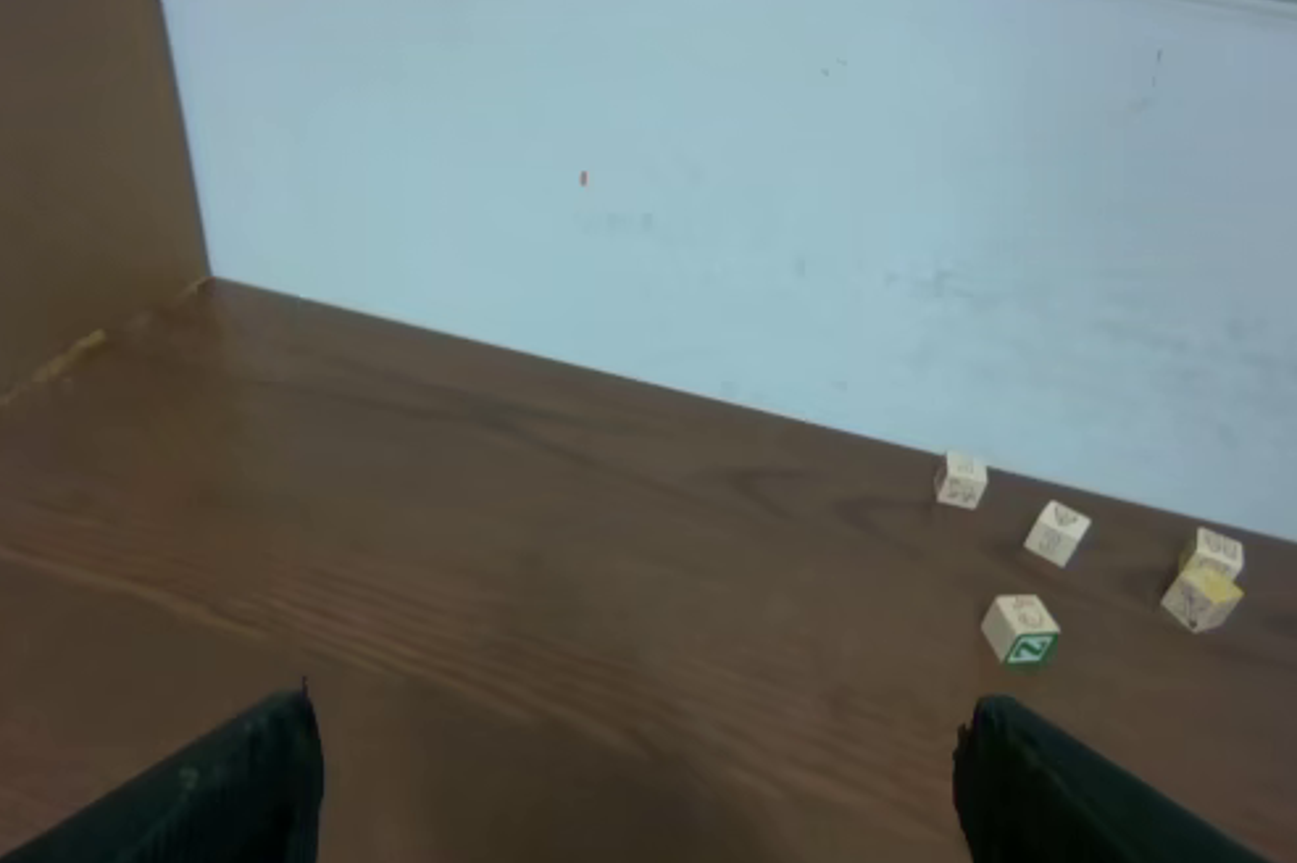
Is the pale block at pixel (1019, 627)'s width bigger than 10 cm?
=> no
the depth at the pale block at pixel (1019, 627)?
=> 0.510 m
